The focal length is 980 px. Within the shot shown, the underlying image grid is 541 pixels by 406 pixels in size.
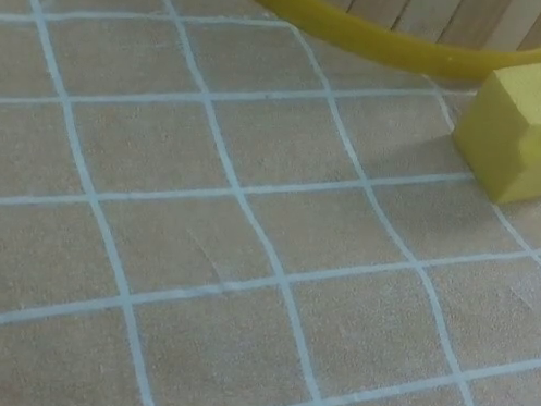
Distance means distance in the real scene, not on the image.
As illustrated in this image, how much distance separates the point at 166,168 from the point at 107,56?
1.94 inches

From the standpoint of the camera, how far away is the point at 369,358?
0.948 ft

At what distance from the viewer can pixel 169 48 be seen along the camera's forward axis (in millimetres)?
343

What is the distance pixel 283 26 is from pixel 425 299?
4.82 inches

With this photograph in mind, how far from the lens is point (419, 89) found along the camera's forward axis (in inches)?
14.74

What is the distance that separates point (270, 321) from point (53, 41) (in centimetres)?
12.1

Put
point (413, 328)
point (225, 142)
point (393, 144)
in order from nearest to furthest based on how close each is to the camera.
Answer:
point (413, 328), point (225, 142), point (393, 144)

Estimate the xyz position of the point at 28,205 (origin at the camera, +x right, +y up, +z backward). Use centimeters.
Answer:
(-7.0, -0.1, -28.4)

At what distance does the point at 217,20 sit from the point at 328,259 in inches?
4.21

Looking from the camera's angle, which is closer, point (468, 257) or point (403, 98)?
point (468, 257)

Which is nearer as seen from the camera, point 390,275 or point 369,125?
point 390,275

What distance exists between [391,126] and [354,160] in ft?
0.09

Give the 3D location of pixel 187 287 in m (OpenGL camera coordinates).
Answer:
(-0.024, -0.025, -0.283)

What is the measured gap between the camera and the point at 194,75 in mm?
339

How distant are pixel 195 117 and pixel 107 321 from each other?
8.7 centimetres

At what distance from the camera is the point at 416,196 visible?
338 mm

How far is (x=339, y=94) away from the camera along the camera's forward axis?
0.36 meters

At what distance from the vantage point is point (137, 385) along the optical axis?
0.26 metres

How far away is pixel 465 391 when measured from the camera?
29.3cm

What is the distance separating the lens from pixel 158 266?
0.935ft

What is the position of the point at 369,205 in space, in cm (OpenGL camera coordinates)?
(3.3, -0.1, -32.8)

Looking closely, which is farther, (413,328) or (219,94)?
(219,94)

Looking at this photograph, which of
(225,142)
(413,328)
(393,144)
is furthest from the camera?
(393,144)
